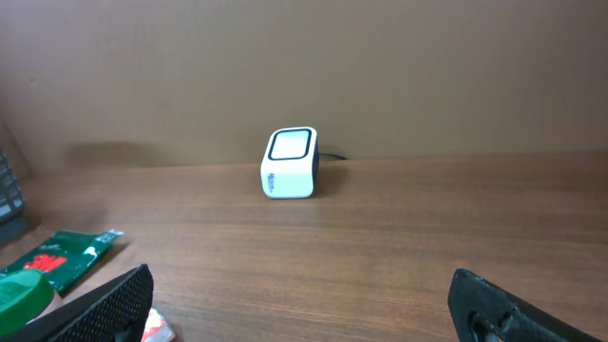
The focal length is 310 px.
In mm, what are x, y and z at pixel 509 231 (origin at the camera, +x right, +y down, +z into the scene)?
(257, 75, 376)

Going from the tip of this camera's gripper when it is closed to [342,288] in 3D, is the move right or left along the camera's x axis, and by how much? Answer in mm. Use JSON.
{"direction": "right", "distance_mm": 45}

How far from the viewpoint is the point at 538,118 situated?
0.53m

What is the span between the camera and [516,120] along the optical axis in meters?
0.54

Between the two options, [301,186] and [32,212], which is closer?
[301,186]

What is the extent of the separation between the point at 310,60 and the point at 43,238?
575 millimetres

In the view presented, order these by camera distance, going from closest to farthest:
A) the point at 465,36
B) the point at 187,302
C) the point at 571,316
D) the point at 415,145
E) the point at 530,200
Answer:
the point at 571,316 < the point at 187,302 < the point at 530,200 < the point at 465,36 < the point at 415,145

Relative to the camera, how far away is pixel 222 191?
0.60m

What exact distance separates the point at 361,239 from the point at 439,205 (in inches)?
5.34

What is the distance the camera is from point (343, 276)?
350 millimetres

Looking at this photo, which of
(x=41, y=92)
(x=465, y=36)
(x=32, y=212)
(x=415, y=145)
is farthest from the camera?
(x=41, y=92)

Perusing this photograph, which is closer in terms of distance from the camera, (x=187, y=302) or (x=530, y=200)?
(x=187, y=302)

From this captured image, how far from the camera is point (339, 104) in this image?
601 millimetres

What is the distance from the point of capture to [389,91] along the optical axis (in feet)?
1.86

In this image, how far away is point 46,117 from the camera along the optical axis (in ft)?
2.63

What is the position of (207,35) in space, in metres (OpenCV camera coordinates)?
(-0.184, -0.264, 0.603)

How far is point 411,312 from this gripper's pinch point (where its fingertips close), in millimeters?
250

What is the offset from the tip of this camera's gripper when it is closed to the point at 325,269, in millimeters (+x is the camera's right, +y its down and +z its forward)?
(29, 83, 270)

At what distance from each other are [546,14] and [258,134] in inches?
20.98

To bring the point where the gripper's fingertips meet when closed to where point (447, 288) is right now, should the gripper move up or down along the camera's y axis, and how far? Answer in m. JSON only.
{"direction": "down", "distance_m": 0.086}

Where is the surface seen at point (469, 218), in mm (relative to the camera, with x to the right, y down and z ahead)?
(226, 66, 410)

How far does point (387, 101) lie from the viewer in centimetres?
57.6

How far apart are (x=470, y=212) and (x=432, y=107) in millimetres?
221

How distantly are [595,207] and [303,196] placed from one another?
39.5cm

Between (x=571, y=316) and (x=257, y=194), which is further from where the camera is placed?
(x=257, y=194)

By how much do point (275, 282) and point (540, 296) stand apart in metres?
0.27

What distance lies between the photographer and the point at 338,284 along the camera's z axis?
13.41 inches
